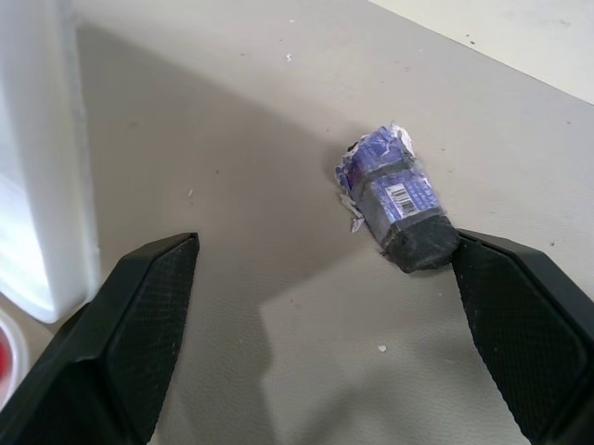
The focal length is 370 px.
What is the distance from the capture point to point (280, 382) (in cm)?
8.5

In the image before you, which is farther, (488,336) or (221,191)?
(221,191)

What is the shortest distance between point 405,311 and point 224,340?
1.82 inches

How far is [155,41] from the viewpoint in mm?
141

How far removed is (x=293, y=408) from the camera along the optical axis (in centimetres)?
8.2

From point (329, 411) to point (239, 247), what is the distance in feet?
0.153

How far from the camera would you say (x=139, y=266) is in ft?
0.228

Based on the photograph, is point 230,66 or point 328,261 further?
point 230,66

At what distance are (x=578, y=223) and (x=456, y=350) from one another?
5.8 centimetres

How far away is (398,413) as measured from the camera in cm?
8.2

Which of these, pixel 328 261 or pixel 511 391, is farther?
pixel 328 261

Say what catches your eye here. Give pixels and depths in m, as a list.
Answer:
- torn blue wrapper (399, 199): 0.091 m

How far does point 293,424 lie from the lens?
8.0 cm

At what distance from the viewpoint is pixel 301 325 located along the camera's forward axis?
92 mm

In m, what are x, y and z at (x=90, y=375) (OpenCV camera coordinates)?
(-0.031, 0.024, 0.056)

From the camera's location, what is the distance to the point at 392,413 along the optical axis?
0.082 metres

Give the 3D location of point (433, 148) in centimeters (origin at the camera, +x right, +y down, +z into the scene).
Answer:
(4.7, -2.5, 12.0)

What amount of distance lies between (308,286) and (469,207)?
0.180 ft
